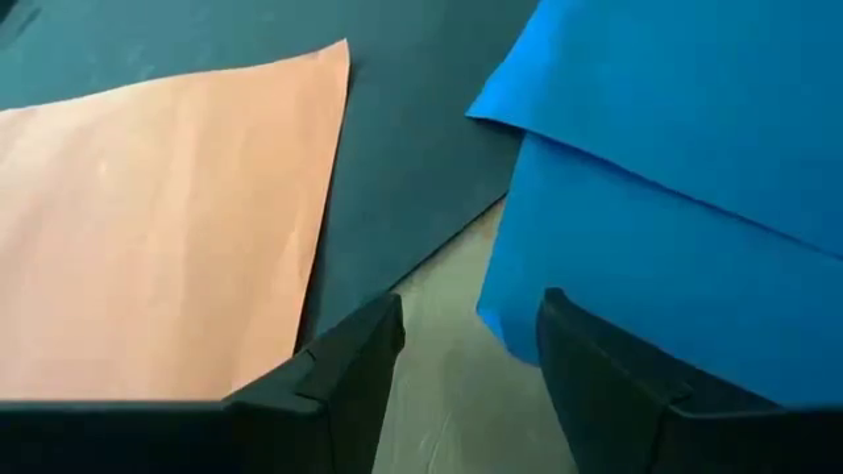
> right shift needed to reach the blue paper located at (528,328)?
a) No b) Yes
b
